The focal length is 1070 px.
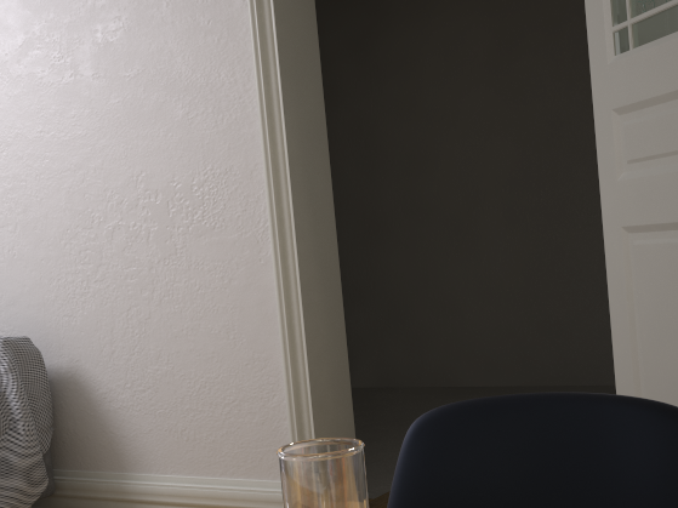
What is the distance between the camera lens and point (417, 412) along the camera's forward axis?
20.3 feet

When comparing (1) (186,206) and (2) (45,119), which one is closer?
(1) (186,206)

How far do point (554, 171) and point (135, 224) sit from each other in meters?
3.40

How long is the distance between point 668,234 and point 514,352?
13.8 ft

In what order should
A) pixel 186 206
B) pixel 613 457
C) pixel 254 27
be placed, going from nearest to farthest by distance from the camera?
pixel 613 457 < pixel 254 27 < pixel 186 206

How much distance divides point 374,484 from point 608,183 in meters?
1.93

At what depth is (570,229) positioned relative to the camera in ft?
21.9

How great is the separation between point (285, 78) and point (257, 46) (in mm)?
142

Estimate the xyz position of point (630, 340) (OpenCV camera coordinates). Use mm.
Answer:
(793, 236, 2969)

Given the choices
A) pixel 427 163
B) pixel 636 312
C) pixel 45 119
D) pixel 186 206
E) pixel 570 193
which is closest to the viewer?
pixel 636 312

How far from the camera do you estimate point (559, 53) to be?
6649 millimetres

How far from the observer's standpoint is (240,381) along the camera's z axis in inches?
151

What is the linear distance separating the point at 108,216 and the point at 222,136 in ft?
2.06

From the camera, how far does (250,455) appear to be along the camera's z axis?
383cm

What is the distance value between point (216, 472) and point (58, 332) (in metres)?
0.92

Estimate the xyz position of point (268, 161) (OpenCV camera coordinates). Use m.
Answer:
(-0.24, -0.31, 3.69)

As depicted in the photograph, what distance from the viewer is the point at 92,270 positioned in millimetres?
4178

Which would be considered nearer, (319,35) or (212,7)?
(212,7)

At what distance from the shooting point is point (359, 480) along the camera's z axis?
556 mm

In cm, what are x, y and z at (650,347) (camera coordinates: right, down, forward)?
(82, 25, 288)

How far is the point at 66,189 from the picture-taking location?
423cm

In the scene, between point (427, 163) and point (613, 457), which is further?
point (427, 163)

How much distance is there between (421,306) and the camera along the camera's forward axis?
7221mm
